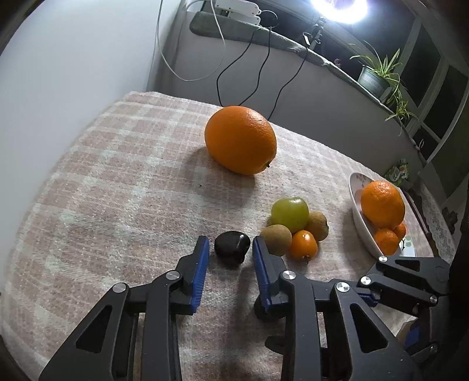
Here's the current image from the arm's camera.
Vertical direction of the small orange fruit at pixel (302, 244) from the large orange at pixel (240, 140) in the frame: down
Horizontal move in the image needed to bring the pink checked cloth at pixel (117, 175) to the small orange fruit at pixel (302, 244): right.
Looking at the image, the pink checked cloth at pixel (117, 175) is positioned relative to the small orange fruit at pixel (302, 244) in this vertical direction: up.
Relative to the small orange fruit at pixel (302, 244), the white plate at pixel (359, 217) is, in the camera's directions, 80 mm to the right, 15 mm up and 25 mm forward.
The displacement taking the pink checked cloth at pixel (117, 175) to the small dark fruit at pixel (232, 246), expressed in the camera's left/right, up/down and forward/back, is 100 mm to the right, 50 mm down and 19 mm back.
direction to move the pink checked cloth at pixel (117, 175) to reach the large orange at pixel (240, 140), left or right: right
